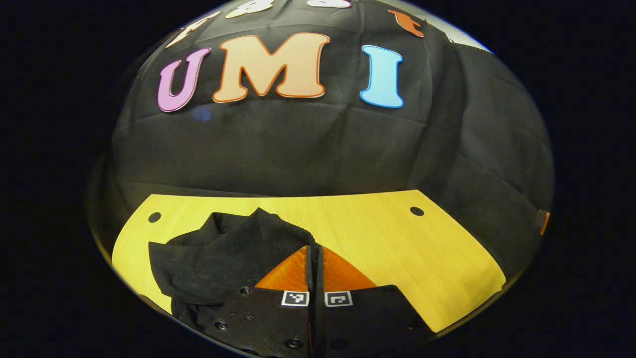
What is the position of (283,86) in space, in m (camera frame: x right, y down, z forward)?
(-0.101, -0.315, 0.379)

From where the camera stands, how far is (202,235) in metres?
0.248

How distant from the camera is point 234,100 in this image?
36.8cm

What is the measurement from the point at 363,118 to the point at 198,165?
0.586 m

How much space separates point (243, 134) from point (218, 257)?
38.8 centimetres

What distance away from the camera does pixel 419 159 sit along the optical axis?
0.529 metres

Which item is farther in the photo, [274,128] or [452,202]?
[452,202]

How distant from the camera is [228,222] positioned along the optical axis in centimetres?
30.8

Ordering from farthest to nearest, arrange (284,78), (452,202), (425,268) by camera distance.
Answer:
1. (452,202)
2. (284,78)
3. (425,268)

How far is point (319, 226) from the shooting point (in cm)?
35.0

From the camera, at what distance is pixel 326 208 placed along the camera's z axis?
423mm

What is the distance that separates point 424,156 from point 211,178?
0.803 metres

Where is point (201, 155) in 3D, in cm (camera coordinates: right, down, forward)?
(-39.2, -9.8, 42.1)

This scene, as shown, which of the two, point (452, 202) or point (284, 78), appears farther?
point (452, 202)

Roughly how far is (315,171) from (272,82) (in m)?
0.352

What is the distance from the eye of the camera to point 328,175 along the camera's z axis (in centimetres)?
52.3

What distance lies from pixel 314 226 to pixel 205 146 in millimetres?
446

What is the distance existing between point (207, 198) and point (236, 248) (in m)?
0.287

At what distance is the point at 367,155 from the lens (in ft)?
1.654

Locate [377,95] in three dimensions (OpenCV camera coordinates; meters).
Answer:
(0.193, -0.315, 0.414)

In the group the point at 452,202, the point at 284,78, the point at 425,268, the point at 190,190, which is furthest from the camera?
the point at 452,202

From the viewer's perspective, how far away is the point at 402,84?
1.291 ft

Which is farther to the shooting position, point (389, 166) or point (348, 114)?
point (389, 166)
